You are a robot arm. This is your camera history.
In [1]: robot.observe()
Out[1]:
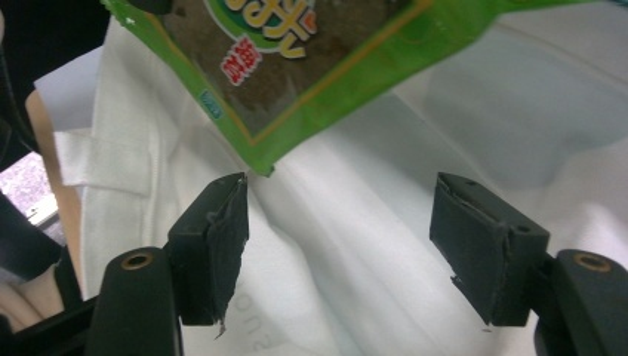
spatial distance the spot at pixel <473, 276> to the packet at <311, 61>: 8 centimeters
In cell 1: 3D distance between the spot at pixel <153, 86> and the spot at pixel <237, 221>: 13 centimeters
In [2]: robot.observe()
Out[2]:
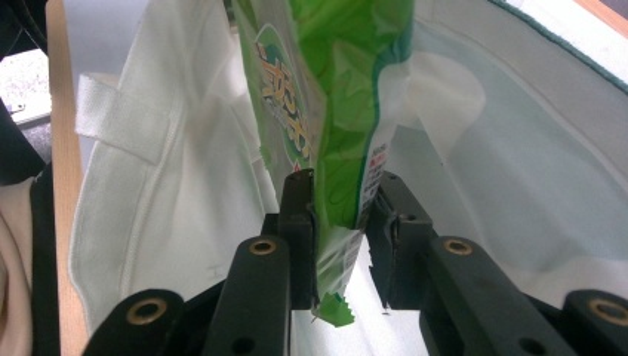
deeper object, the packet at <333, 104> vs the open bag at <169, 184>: the open bag
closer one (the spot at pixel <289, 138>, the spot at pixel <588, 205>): the spot at pixel <289, 138>
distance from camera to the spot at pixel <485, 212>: 20 centimeters
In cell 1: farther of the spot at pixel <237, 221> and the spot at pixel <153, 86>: the spot at pixel <153, 86>
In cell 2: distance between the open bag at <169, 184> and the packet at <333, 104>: 13 centimeters
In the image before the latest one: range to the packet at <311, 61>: 10 centimeters
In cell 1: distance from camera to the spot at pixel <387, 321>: 18 centimeters
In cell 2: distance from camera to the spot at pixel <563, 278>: 16 centimeters
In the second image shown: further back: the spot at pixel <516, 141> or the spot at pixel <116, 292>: the spot at pixel <516, 141>
